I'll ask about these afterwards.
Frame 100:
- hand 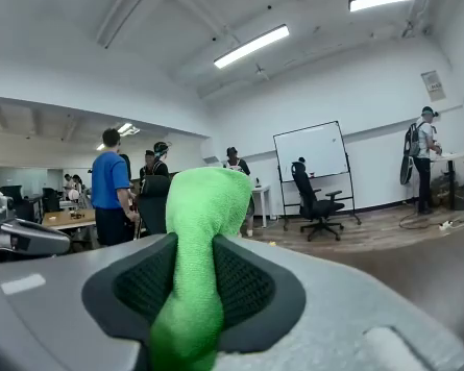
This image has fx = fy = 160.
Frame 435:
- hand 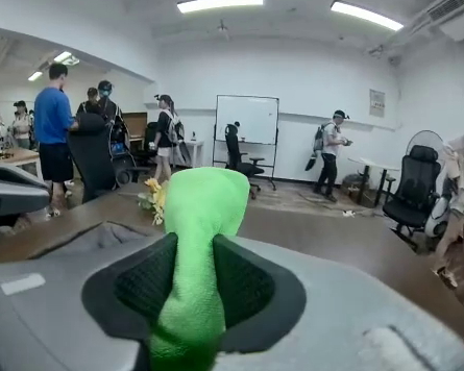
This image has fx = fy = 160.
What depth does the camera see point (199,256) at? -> 9 centimetres.
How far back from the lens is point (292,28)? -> 212 centimetres.
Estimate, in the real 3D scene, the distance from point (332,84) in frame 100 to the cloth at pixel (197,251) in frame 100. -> 365 centimetres.
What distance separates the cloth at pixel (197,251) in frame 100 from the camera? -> 10 centimetres.
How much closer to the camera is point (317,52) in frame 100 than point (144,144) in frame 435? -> 107 centimetres.
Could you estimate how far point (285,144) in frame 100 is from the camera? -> 286 centimetres.
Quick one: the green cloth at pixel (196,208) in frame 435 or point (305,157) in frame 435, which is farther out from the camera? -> Point (305,157) in frame 435.
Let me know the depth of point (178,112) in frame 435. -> 318 centimetres.
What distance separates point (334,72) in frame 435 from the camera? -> 255 centimetres.
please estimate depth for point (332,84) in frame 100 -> 249 centimetres.
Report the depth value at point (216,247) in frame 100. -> 10 centimetres.
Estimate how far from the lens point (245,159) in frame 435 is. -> 327 centimetres.
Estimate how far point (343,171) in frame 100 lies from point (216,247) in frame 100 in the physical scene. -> 309 centimetres.
